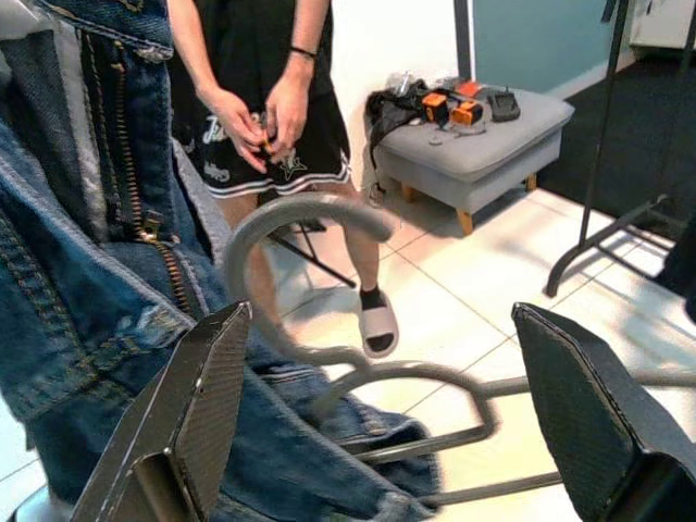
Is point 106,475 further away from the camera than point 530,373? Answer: no
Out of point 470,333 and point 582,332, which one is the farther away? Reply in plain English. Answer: Point 470,333 lies farther out.
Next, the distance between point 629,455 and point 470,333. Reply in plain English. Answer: About 1.144 meters apart.
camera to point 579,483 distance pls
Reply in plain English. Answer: It's 0.082 meters away.
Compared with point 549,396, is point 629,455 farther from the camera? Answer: no
